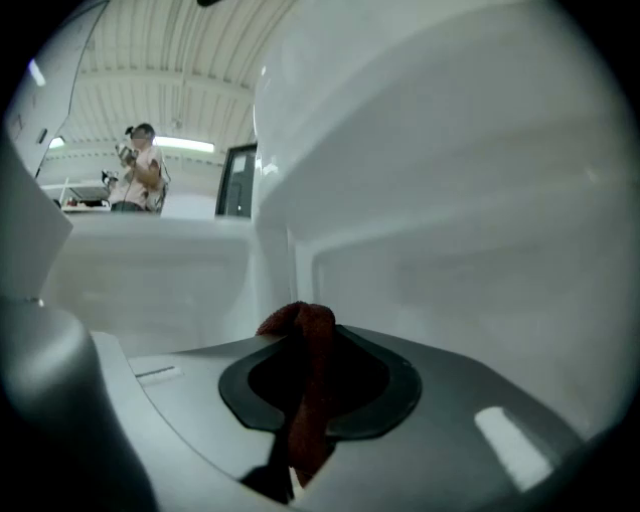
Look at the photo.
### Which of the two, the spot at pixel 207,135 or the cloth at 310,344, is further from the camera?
spot at pixel 207,135

